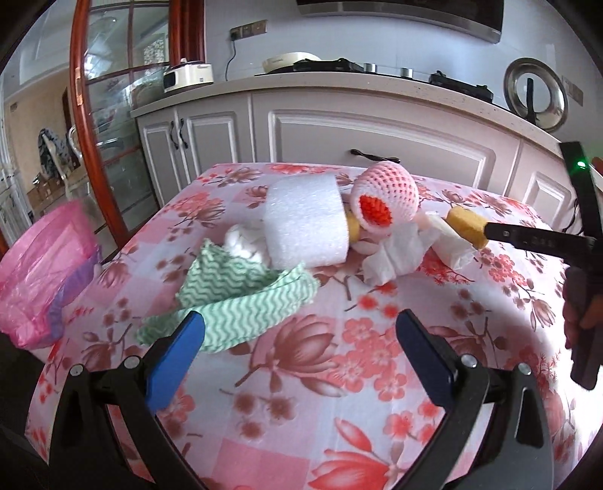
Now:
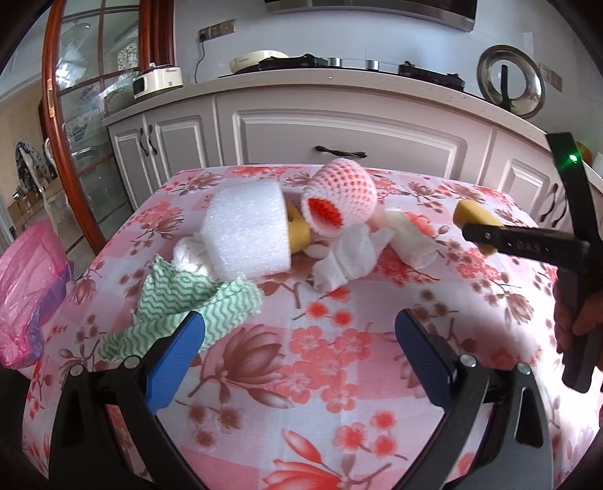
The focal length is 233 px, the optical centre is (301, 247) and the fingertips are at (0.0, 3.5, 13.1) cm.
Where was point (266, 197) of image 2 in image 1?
[329, 189]
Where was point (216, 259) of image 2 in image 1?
[274, 246]
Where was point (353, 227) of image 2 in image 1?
[402, 225]
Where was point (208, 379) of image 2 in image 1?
[258, 368]
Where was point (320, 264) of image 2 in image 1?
[371, 259]
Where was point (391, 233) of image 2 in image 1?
[438, 232]
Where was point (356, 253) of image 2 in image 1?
[406, 249]
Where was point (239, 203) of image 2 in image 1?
[301, 193]
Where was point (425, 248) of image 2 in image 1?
[464, 251]
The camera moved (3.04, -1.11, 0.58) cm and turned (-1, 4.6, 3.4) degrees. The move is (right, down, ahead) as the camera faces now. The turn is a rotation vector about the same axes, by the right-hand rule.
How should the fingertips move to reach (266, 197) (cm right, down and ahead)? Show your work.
Same point in image 1: (329, 189)
Lens distortion: small
With the camera's turn undone = (329, 189) rotated by (1, -4.6, -3.4) degrees = (307, 184)
Shift in x = 307 - 266 = 41 px
Pixels from centre = 307 - 301 = 6 px
Depth = (focal length * move right - pixels from centre * move ahead) / shift = (233 * 3.04 - 6 * 0.58) / 41 = (708.32 - 3.48) / 41 = 704.84 / 41 = 17.2 cm
Right of the camera = (x - centre x) * depth / focal length = (266 - 301) * 17.2 / 233 = -2.6 cm
Down from the camera = (y - centre y) * depth / focal length = (197 - 247) * 17.2 / 233 = -3.7 cm
From the fingertips = (right, down, depth) - fingertips = (-2.6, -3.7, 17.2) - (0.0, 3.5, 13.1) = (-2.6, -7.2, 4.1) cm
Between the fingers? no
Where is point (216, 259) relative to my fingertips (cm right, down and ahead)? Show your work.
Same point in image 1: (274, 246)
Lens distortion: too large to triangulate
Depth ≈ 16.5 cm
Right of the camera ≈ -6.3 cm
Down from the camera ≈ 0.9 cm
From the fingertips = (right, down, depth) - fingertips = (-6.3, 0.9, 16.5) - (0.0, 3.5, 13.1) = (-6.3, -2.6, 3.4) cm
Between the fingers? no
